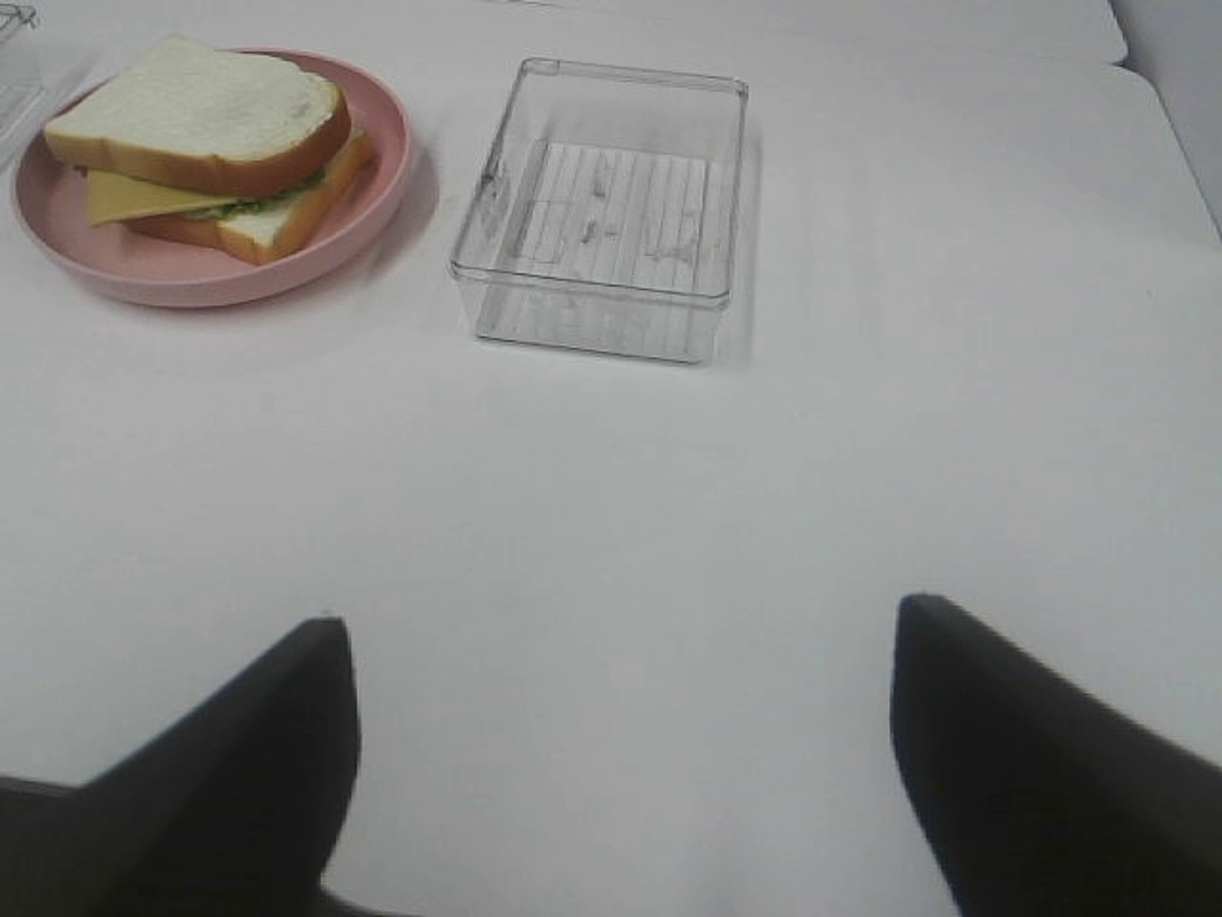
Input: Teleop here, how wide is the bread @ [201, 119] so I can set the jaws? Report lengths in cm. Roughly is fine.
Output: 13 centimeters
